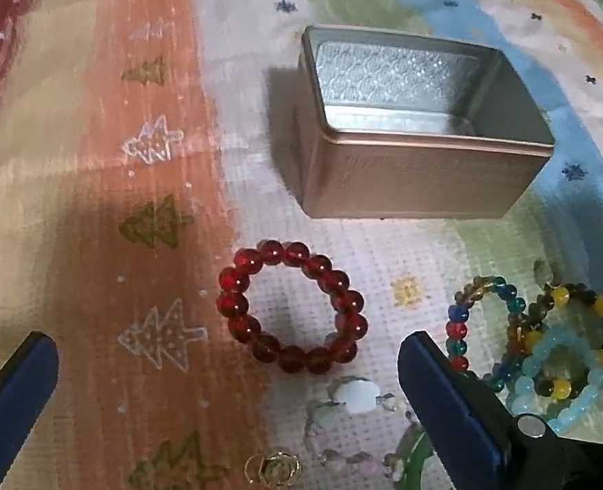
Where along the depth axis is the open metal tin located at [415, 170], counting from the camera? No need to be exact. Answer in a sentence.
The open metal tin located at [415, 170] appears at a camera distance of 21cm.
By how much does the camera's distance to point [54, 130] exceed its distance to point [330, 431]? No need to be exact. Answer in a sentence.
The depth of point [54, 130] exceeds that of point [330, 431] by 7cm.
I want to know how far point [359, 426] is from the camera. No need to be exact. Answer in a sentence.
Seen from the camera, point [359, 426] lies at a depth of 19cm.
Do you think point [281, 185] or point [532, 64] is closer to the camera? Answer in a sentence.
Out of point [281, 185] and point [532, 64], closest to the camera is point [281, 185].
